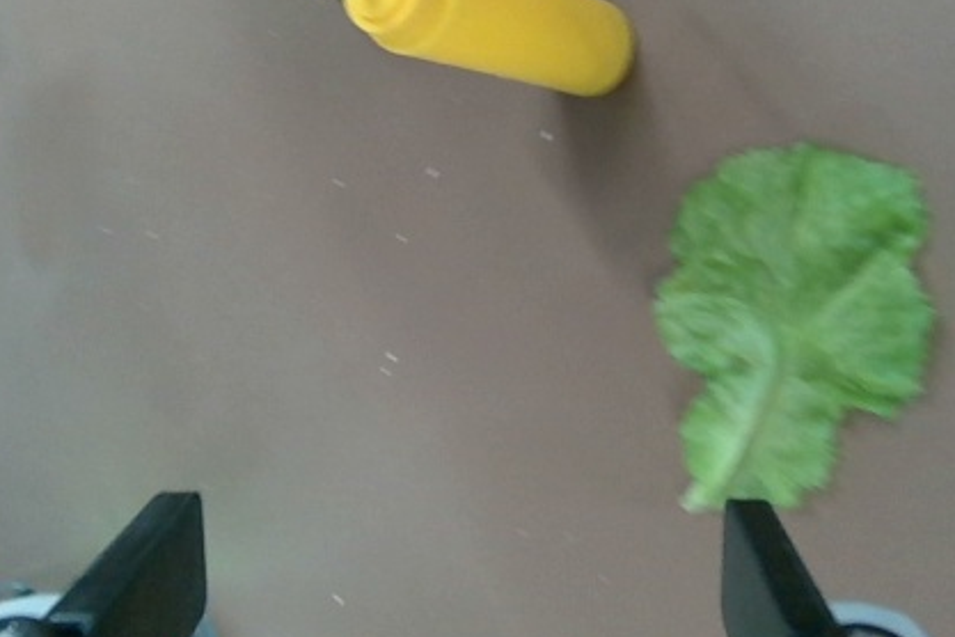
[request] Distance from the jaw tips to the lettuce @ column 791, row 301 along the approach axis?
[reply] 0.206 meters forward.
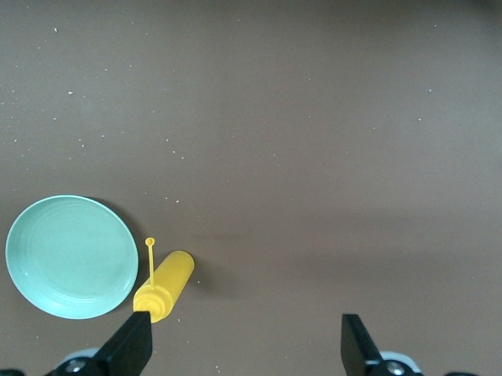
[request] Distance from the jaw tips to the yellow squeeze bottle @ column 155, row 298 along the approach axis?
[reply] 0.203 meters forward.
